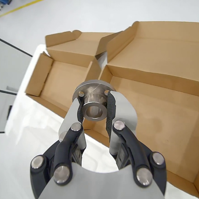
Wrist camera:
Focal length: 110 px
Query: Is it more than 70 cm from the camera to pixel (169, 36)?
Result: No.
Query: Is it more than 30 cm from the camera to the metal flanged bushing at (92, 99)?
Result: No.
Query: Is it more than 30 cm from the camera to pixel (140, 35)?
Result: Yes.
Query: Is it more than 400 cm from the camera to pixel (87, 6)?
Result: No.
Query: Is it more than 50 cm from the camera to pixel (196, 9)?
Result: Yes.
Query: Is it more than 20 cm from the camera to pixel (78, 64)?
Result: Yes.
